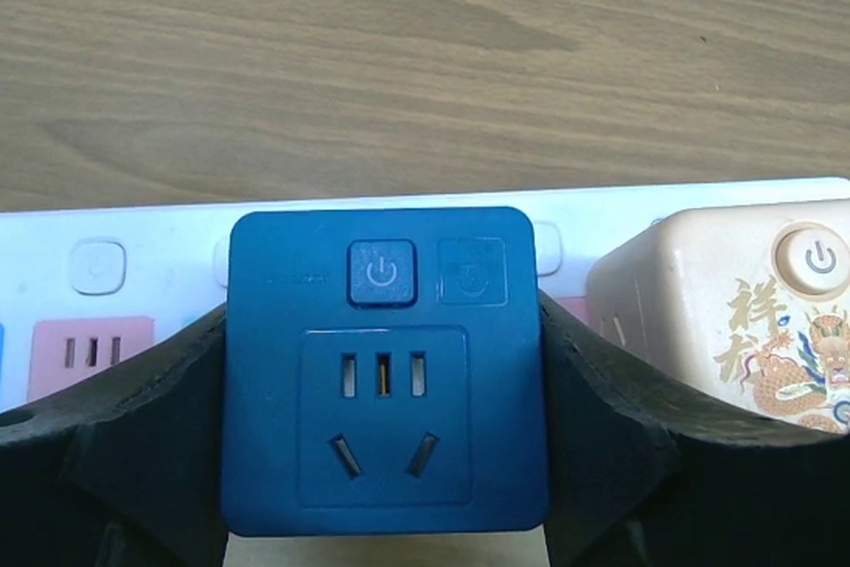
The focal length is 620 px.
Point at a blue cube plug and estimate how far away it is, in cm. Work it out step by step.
Pixel: (386, 412)
Edge pixels: (378, 210), (385, 533)
Size in pixels = √((385 − 378)² + (533 − 210)²) = 323 px
Physical size ≈ 5.5 cm
Distance = focal length × physical size ÷ size in pixels = 620 × 5.5 ÷ 323 = 10.6 cm
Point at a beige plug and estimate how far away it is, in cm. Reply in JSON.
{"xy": [769, 306], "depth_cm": 11.2}
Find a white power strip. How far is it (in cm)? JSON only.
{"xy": [61, 277], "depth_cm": 16.8}
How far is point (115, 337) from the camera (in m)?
0.163
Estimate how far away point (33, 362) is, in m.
0.160
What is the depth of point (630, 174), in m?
0.201
